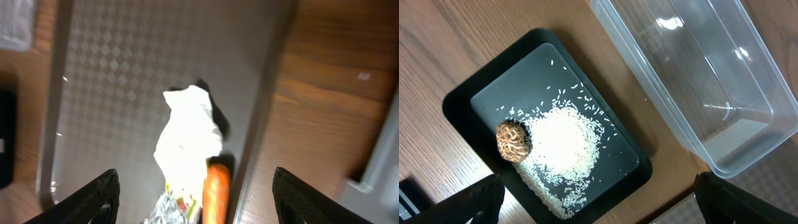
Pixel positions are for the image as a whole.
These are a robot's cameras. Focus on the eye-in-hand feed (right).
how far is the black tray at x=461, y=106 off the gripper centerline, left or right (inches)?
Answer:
8.4 inches to the left.
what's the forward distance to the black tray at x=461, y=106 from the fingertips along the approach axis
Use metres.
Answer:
0.209 metres.
